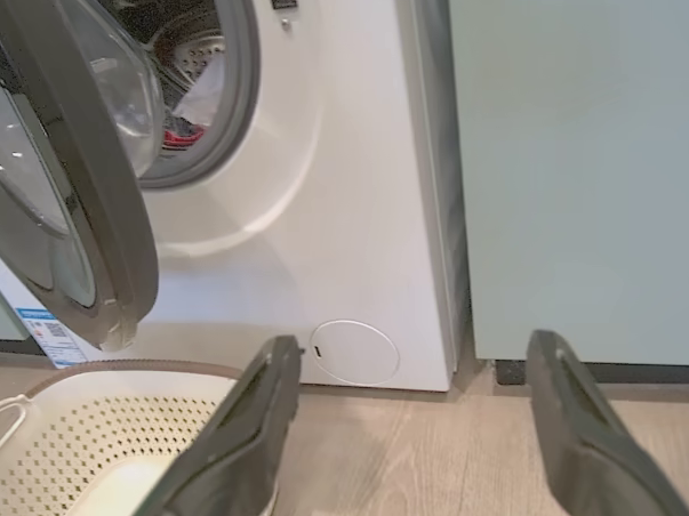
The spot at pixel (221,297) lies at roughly 0.679 m from the camera.
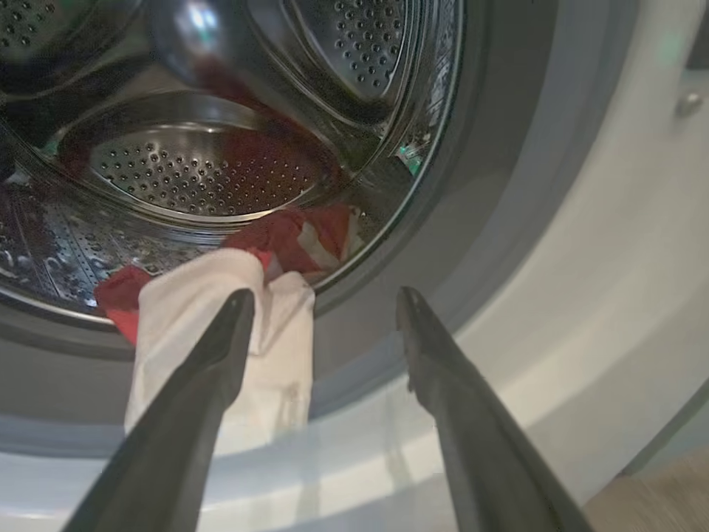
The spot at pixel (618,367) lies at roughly 0.193 m from the camera.
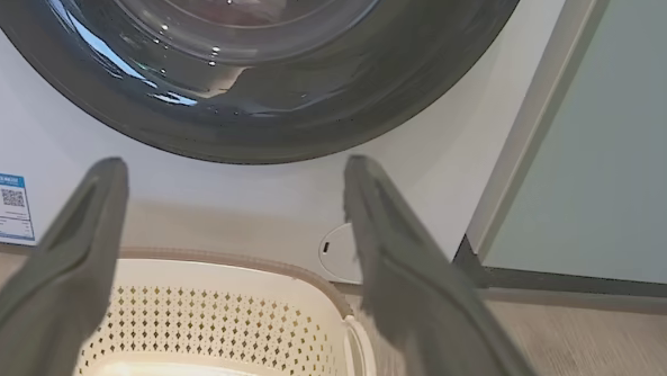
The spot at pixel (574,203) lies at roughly 0.676 m from the camera.
